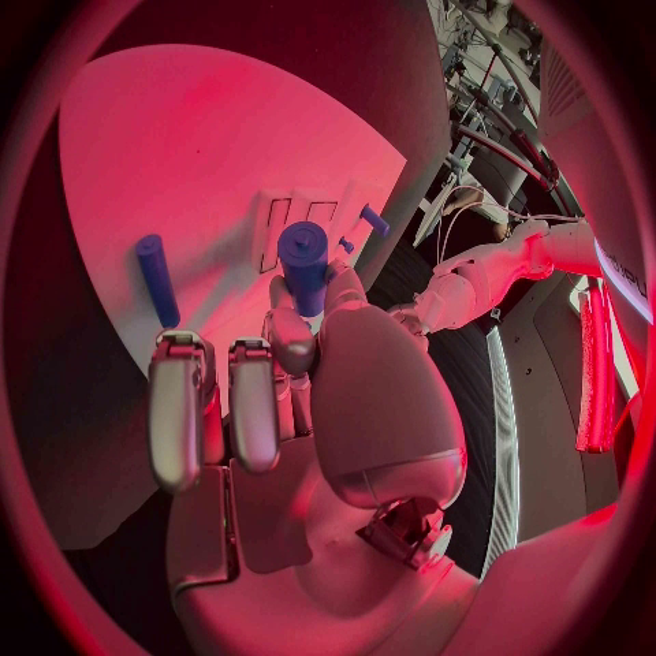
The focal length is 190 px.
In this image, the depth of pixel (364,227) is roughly 11.3 inches.
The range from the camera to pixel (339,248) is 10.0 inches.
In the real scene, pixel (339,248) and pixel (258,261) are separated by 5.6 inches, point to point.
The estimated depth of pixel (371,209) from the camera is 9.0 inches.
